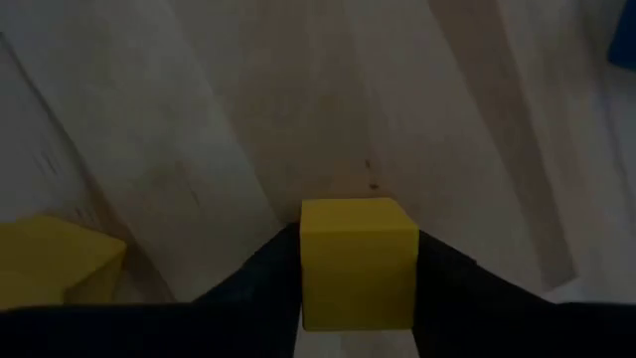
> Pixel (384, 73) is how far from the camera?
approximately 10.1 cm
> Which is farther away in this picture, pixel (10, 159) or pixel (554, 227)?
pixel (554, 227)
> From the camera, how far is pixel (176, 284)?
approximately 10.8 cm
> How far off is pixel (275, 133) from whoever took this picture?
approximately 10.1 cm
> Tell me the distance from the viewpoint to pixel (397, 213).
approximately 9.3 cm
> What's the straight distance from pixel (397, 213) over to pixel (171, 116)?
approximately 7.3 cm
